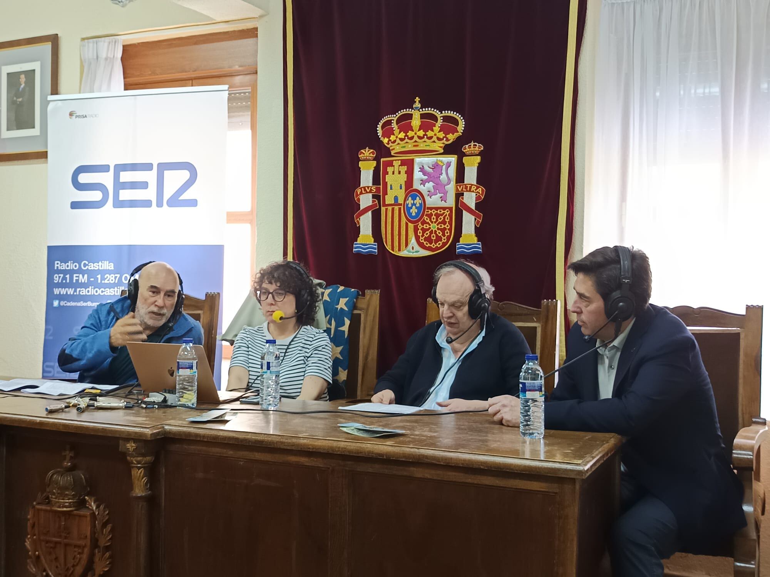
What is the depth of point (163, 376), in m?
2.22
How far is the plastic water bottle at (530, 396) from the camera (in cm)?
179.6
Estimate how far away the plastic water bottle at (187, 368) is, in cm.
220.1
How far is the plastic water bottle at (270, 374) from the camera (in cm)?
223.2
